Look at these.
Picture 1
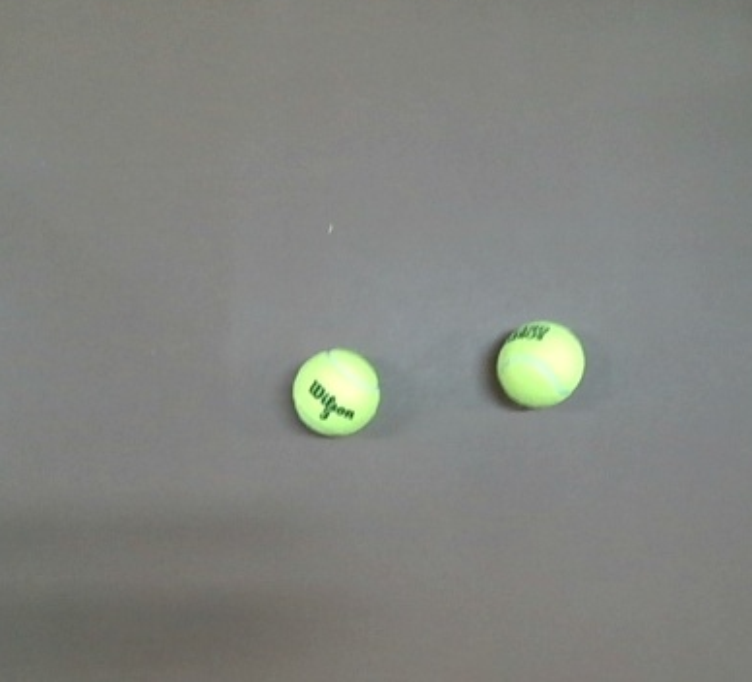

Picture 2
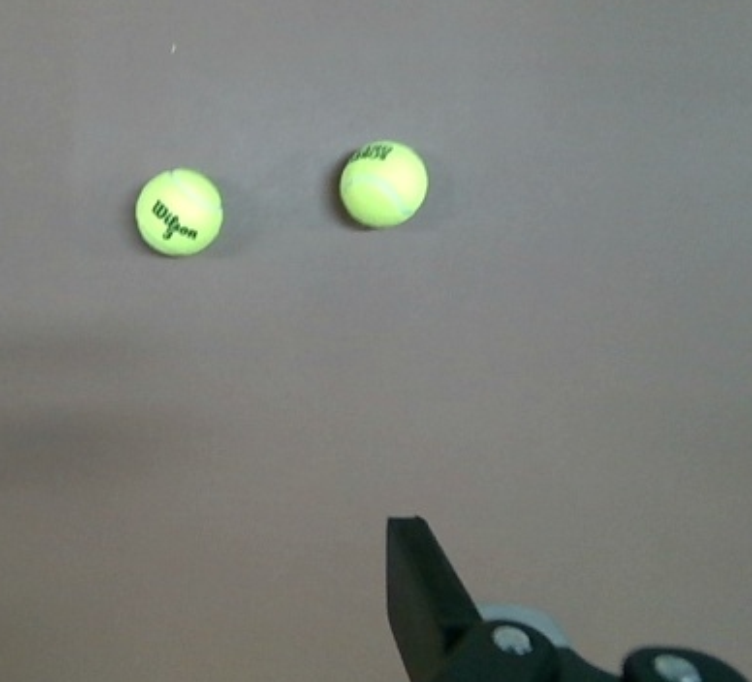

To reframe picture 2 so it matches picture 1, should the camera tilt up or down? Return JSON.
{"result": "up"}
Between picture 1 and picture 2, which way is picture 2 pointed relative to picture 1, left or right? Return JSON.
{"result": "right"}
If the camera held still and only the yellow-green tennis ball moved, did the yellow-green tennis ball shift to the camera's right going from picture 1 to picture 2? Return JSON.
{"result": "no"}
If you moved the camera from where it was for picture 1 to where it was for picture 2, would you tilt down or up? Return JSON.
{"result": "down"}
